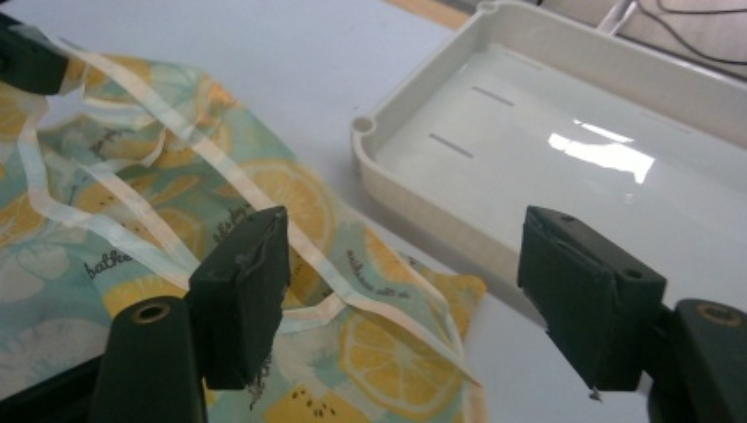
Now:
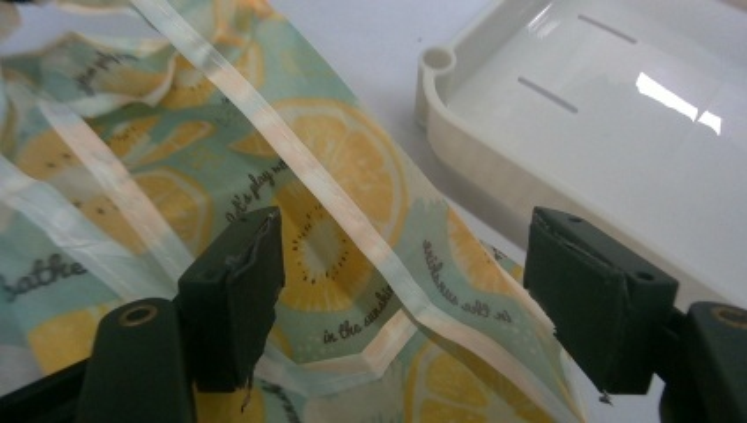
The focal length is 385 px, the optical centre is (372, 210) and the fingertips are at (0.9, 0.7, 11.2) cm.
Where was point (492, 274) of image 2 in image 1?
[398, 270]
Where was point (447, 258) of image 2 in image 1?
[365, 261]
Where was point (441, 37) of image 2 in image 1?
[365, 109]
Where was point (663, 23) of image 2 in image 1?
[532, 91]
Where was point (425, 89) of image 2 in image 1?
[355, 146]
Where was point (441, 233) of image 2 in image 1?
[360, 244]
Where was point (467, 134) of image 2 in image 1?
[385, 177]
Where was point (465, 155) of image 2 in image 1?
[387, 192]
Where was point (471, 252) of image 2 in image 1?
[383, 256]
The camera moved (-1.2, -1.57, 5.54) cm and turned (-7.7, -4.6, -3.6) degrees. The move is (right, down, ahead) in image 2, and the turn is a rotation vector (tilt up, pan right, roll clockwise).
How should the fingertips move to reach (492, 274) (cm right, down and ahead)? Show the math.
Match in image 1: (398, 270)
Lens distortion: small
With the camera's turn undone = (398, 270) rotated by (7.7, 4.6, 3.6) degrees = (427, 221)
Disparity in x = 427 - 492 = -65 px
Pixels from centre = 427 - 372 = 55 px
Depth = (focal length * move right - pixels from centre * move ahead) / disparity = (385 * (-1.2) - 55 * 5.54) / (-65) = (-462 - 304.7) / (-65) = -766.7 / (-65) = 11.8 cm
Right of the camera = (x - centre x) * depth / focal length = (492 - 372) * 11.8 / 385 = 3.7 cm
Down from the camera = (y - centre y) * depth / focal length = (274 - 210) * 11.8 / 385 = 2.0 cm
From the fingertips = (right, down, depth) - fingertips = (3.7, 2.0, 11.8) - (0.9, 0.7, 11.2) = (2.8, 1.3, 0.6) cm
Between the fingers? maybe
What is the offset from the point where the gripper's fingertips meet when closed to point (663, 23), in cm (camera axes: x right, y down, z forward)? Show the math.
Match in image 1: (532, 91)
Lens distortion: small
With the camera's turn undone = (532, 91) rotated by (7.7, 4.6, 3.6) degrees = (589, 38)
Disparity in x = 589 - 663 = -74 px
Pixels from centre = 589 - 372 = 217 px
Depth = (focal length * move right - pixels from centre * move ahead) / disparity = (385 * (-1.2) - 217 * 5.54) / (-74) = (-462 - 1202.18) / (-74) = -1664.18 / (-74) = 22.5 cm
Right of the camera ≈ 17.2 cm
Down from the camera ≈ -11.0 cm
From the fingertips = (right, down, depth) - fingertips = (17.2, -11.0, 22.5) - (0.9, 0.7, 11.2) = (16.3, -11.7, 11.3) cm
Between the fingers? no
